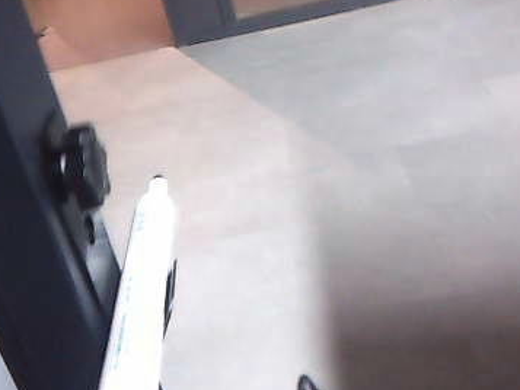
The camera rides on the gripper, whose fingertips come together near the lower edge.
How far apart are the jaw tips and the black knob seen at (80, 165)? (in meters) 0.087 m.
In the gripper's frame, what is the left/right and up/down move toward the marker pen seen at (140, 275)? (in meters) Left by 0.011 m, then down by 0.064 m.
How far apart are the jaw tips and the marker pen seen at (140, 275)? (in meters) 0.109 m.
